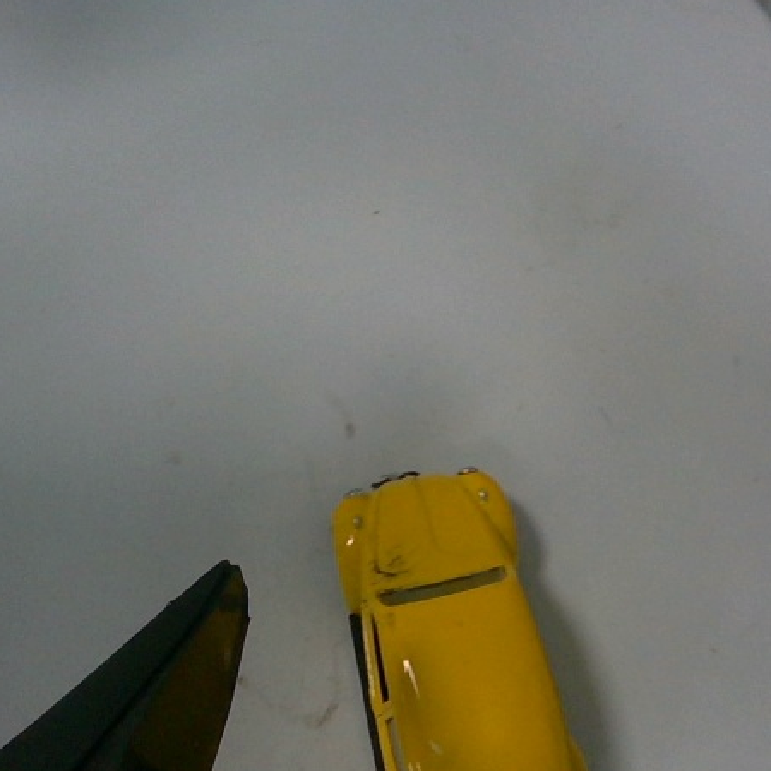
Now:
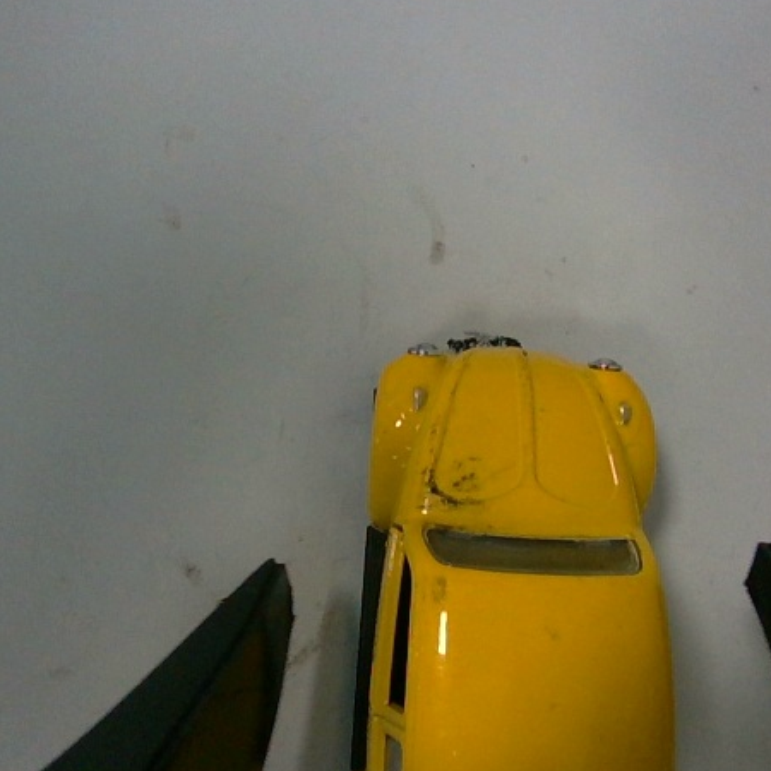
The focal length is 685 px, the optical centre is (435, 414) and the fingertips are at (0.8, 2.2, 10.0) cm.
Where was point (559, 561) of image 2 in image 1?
[458, 587]
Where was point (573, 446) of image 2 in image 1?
[454, 525]
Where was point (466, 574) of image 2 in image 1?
[404, 606]
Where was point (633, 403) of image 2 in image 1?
[488, 488]
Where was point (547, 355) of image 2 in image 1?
[430, 475]
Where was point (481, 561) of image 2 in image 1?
[413, 599]
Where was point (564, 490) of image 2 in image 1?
[455, 549]
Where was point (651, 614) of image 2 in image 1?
[517, 599]
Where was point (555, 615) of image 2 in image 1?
[458, 614]
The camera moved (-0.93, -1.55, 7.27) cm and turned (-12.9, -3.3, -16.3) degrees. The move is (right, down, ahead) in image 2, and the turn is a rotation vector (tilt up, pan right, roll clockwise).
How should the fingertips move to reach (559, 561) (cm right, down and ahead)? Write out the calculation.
Match in image 1: (458, 587)
Lens distortion: small
With the camera's turn undone = (458, 587) rotated by (12.9, 3.3, 16.3) degrees = (469, 436)
Shift in y = 436 − 561 = -125 px
Pixels from centre = 436 − 414 = 22 px
Depth = (focal length × move down − pixels from centre × move ahead) ÷ shift = (685 × (-1.55) − 22 × 7.27) ÷ (-125) = (-1061.75 − 159.94) ÷ (-125) = -1221.69 ÷ (-125) = 9.8 cm
Right of the camera = (x − centre x) × depth ÷ focal length = (559 − 435) × 9.8 ÷ 685 = 1.8 cm
Down from the camera = (y − centre y) × depth ÷ focal length = (561 − 414) × 9.8 ÷ 685 = 2.1 cm
From the fingertips = (right, down, depth) − fingertips = (1.8, 2.1, 9.8) − (0.8, 2.2, 10.0) = (1.0, -0.1, -0.2) cm
Between the fingers? yes
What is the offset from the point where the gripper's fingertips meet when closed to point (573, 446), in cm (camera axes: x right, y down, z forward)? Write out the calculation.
Match in image 1: (454, 525)
Lens distortion: small
With the camera's turn undone = (454, 525) rotated by (12.9, 3.3, 16.3) degrees = (483, 378)
Shift in x = 483 − 573 = -90 px
Pixels from centre = 483 − 435 = 48 px
Depth = (focal length × move right − pixels from centre × move ahead) ÷ shift = (685 × (-0.93) − 48 × 7.27) ÷ (-90) = (-637.05 − 348.96) ÷ (-90) = -986.01 ÷ (-90) = 11.0 cm
Right of the camera = (x − centre x) × depth ÷ focal length = (573 − 435) × 11.0 ÷ 685 = 2.2 cm
Down from the camera = (y − centre y) × depth ÷ focal length = (446 − 414) × 11.0 ÷ 685 = 0.5 cm
From the fingertips = (right, down, depth) − fingertips = (2.2, 0.5, 11.0) − (0.8, 2.2, 10.0) = (1.4, -1.7, 1.0) cm
Between the fingers? no
